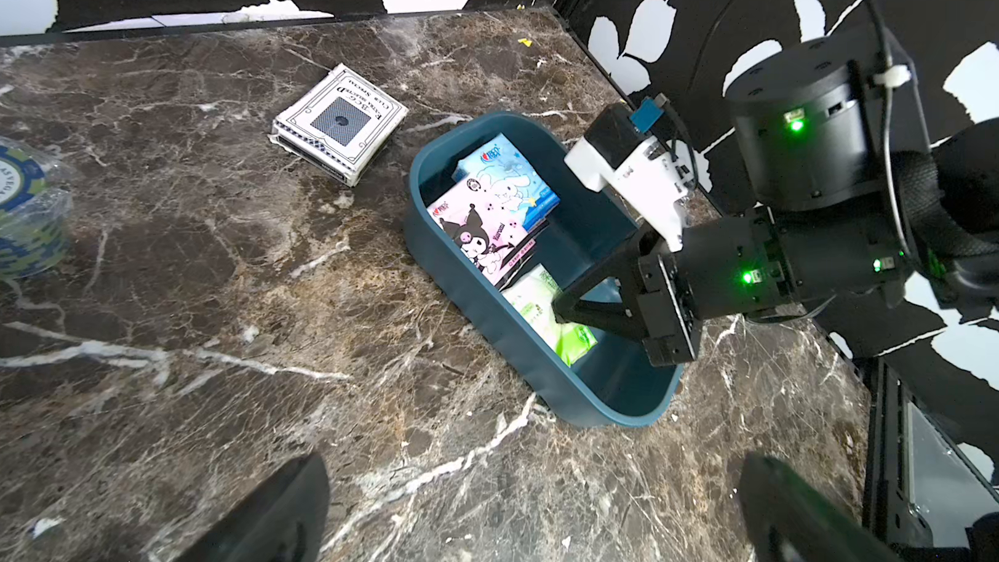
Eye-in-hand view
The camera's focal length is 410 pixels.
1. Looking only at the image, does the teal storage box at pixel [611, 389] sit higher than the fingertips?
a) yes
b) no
a) yes
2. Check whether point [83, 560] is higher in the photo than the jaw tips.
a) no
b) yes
a) no
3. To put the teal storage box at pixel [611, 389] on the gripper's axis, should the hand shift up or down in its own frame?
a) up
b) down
b) down
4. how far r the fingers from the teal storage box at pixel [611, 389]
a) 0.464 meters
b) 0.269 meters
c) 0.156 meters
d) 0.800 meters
b) 0.269 meters
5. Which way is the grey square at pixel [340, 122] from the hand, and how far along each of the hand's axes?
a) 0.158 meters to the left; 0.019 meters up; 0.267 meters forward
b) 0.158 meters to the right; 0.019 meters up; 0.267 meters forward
a) 0.158 meters to the left; 0.019 meters up; 0.267 meters forward
